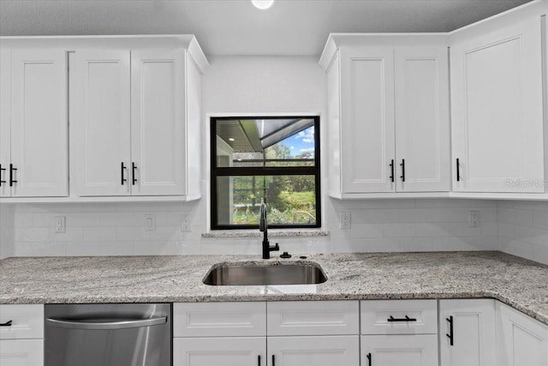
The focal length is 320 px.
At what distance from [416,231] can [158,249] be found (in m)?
1.86

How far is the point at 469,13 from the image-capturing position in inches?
74.1

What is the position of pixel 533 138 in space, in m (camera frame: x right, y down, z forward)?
(1.30, -0.22, 1.62)

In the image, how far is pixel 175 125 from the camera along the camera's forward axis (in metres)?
1.95

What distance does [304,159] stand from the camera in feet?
8.18

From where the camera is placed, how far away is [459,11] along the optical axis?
1863mm

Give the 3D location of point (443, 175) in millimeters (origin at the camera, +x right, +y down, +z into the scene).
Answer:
(1033, -47, 1956)

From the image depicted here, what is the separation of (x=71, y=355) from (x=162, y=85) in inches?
58.5

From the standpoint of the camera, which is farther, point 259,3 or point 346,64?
point 346,64

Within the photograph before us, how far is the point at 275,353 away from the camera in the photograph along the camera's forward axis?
1.52 meters

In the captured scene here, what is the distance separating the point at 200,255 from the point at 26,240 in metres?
1.24

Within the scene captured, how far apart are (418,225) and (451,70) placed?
105 centimetres

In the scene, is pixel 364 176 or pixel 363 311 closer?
pixel 363 311

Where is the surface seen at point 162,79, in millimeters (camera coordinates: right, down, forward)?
(-675, -625, 1942)

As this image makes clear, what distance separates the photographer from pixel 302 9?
5.93 feet

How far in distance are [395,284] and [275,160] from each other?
1264 millimetres

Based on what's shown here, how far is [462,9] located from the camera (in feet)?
6.05

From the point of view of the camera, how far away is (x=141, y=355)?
4.94 feet

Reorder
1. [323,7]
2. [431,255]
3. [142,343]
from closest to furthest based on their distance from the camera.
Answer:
[142,343], [323,7], [431,255]

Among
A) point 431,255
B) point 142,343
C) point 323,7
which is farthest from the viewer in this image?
point 431,255

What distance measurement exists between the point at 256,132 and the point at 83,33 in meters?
1.30

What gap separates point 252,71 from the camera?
2365mm
